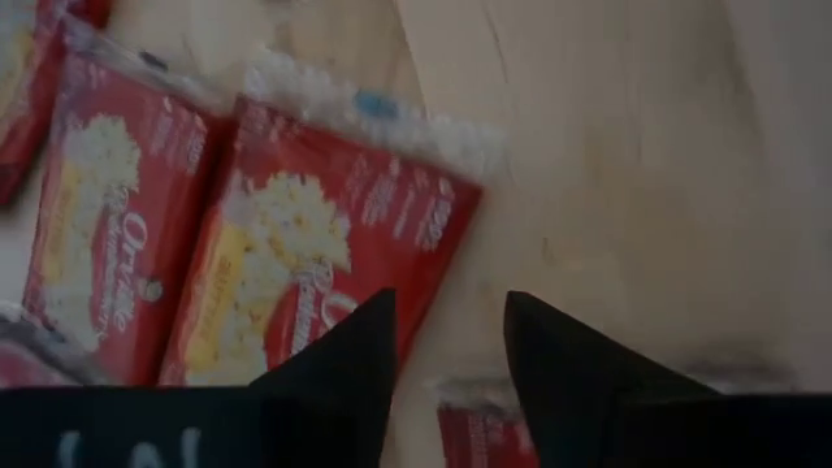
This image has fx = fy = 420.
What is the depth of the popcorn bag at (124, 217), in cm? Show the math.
Real size ≈ 14.1 cm
Endpoints: (101, 363), (150, 65)
Size in pixels = sqrt((150 - 101)^2 + (363 - 65)^2) = 302 px
Depth = focal length * real size / size in pixels = 420 * 14.1 / 302 = 19.6 cm
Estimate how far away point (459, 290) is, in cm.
15.2
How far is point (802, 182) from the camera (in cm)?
11.9
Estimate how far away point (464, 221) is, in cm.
14.6
